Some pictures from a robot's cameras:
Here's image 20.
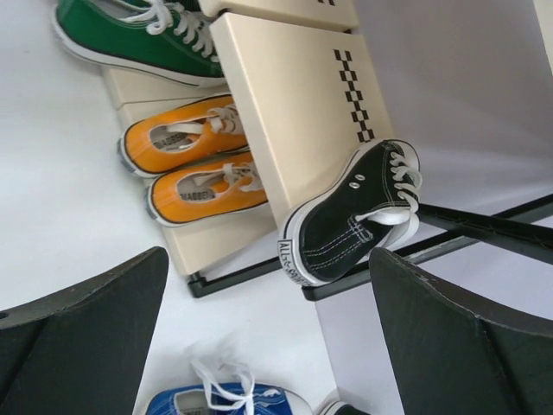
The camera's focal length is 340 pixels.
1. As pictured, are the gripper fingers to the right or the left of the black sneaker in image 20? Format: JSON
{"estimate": "left"}
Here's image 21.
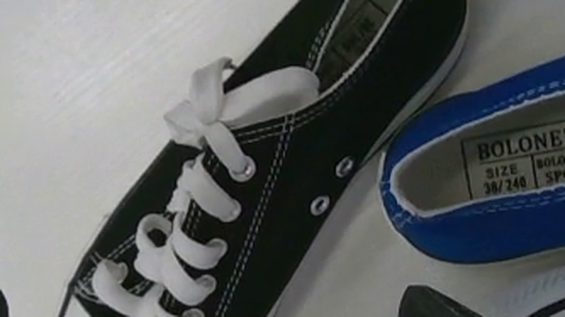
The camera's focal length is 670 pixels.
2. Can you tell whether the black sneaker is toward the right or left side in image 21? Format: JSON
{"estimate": "left"}
